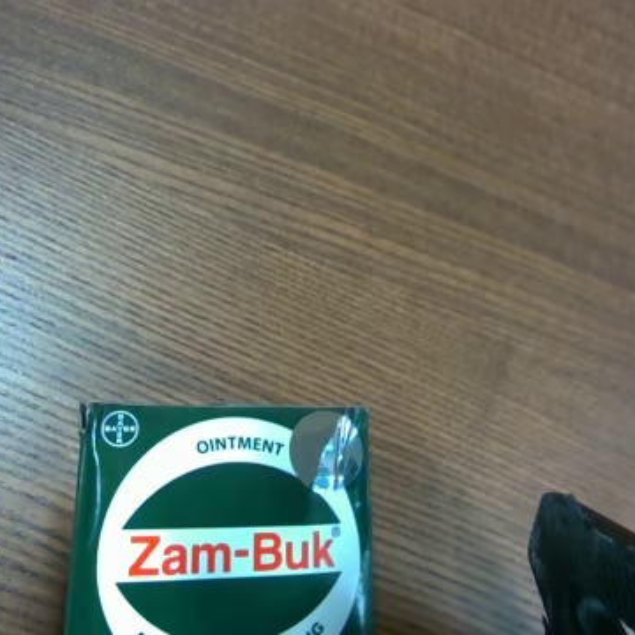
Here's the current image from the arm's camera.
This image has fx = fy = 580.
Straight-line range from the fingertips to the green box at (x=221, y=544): 2.4 cm.
